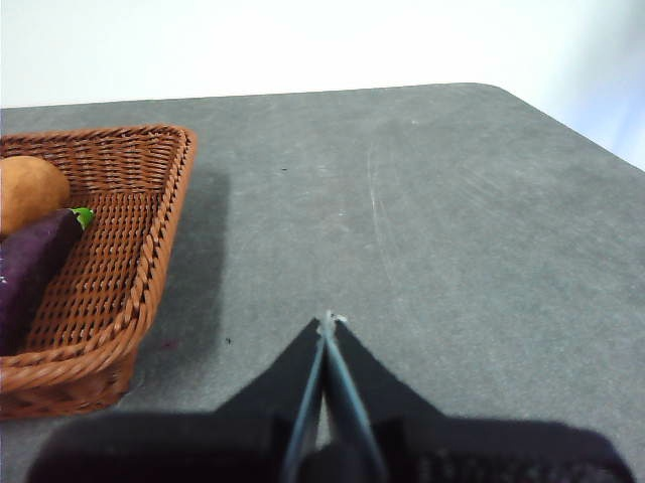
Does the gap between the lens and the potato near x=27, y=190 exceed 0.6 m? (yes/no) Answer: no
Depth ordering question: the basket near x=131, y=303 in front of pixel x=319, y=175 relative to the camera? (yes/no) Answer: yes
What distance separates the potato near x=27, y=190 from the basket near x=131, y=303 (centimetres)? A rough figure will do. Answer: roughly 18 cm
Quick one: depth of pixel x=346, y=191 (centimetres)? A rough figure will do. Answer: roughly 44 cm
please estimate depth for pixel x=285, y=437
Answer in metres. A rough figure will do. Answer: roughly 0.07 m
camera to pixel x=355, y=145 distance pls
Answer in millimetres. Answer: roughly 538 mm
